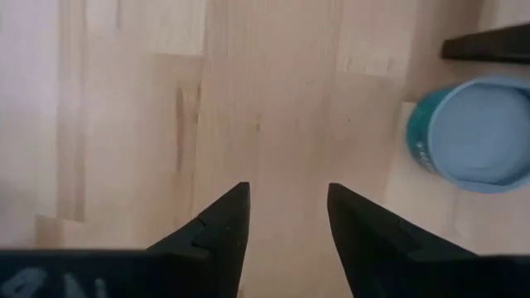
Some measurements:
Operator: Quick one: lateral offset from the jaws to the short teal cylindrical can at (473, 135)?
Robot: 11.1 cm to the right
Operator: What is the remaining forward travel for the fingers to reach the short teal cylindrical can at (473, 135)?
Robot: about 5.0 cm
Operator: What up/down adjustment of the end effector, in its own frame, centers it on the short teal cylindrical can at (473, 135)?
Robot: 0.9 cm up
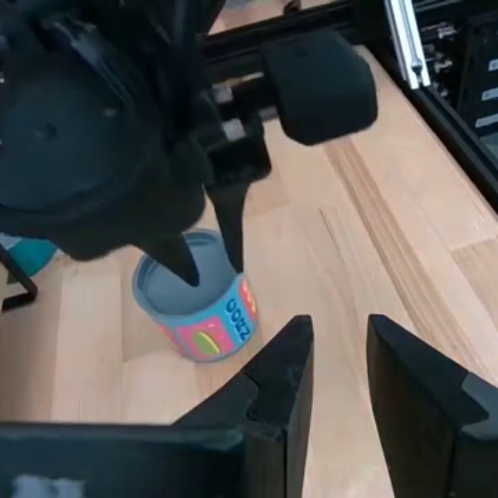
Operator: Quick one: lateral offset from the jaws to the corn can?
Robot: 6.7 cm to the left
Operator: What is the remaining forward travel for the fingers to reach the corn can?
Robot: about 14.4 cm
